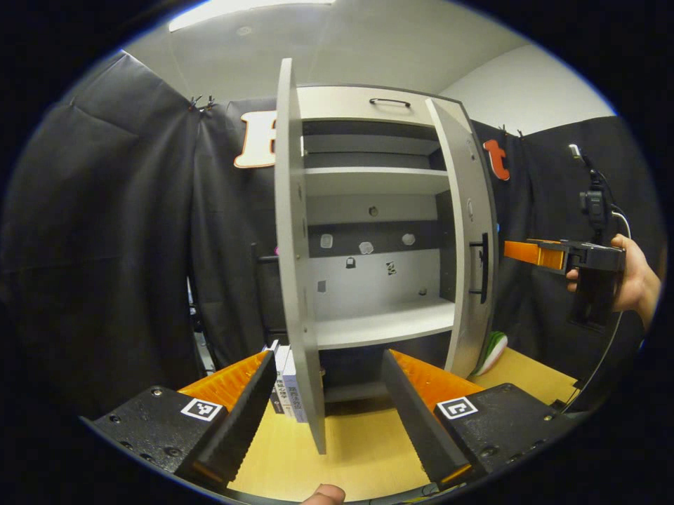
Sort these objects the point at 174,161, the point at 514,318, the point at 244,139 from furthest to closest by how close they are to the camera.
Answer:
1. the point at 514,318
2. the point at 244,139
3. the point at 174,161

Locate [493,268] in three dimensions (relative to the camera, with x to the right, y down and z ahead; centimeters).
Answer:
(38.8, 4.4, 45.6)

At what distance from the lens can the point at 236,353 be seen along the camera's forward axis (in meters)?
0.760

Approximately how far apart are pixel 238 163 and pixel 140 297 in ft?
2.000

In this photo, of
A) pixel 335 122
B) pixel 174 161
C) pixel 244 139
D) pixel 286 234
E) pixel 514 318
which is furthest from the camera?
pixel 514 318

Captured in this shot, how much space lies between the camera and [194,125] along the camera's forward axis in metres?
0.635

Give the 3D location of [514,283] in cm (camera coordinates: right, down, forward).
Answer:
(91.1, 17.1, 87.7)

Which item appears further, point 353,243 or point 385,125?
point 353,243

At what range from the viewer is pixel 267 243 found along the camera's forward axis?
0.785m

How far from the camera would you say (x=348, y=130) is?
1.684 ft

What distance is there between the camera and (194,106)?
0.608m

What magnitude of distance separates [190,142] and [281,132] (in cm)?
75.0

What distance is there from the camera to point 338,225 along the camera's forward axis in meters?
0.729

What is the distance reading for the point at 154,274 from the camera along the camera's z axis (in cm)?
47.3

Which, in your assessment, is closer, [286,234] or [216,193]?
[286,234]

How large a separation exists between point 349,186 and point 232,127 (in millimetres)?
584

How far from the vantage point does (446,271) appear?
73.0 cm

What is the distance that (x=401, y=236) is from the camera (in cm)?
75.2

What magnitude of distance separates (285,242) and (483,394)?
0.200 m

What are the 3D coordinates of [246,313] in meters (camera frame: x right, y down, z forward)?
(-0.346, 0.266, 0.777)

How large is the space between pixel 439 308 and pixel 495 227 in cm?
33.9

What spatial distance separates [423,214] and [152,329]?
968 millimetres

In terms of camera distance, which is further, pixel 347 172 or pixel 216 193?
pixel 216 193
